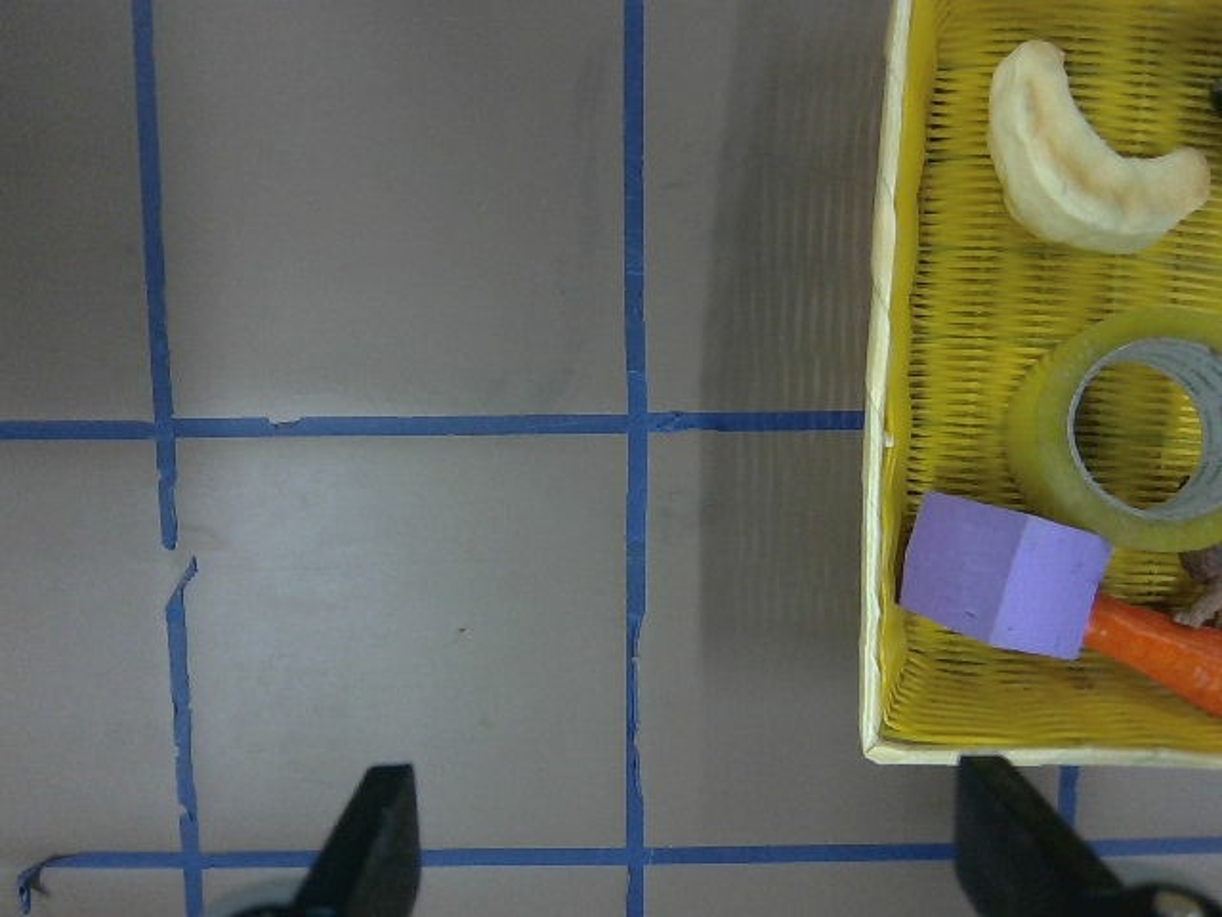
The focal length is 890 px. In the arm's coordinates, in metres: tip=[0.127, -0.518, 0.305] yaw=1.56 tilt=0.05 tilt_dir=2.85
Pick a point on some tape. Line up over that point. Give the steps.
Tape: pixel (1177, 342)
Where the gripper would land: (634, 541)
Offset right in the picture ~ 0.245 m
Offset up in the picture ~ 0.094 m
Picture right, in the arm's axes = (cos(yaw), sin(yaw)) = (cos(1.56), sin(1.56)) = (0.011, 1.000)
Picture up, in the arm's axes = (-sin(yaw), cos(yaw)) = (-1.000, 0.011)
Move = offset right * picture right + offset up * picture up = 0.245 * (0.011, 1.000) + 0.094 * (-1.000, 0.011) = (-0.091, 0.246) m
New position = tip + move = (0.127, -0.518) + (-0.091, 0.246) = (0.036, -0.272) m
Distance to move = sqrt((-0.091)**2 + 0.246**2) = 0.262 m
Lined up to begin with (within 0.02 m)? 0.262 >= 0.02, so no
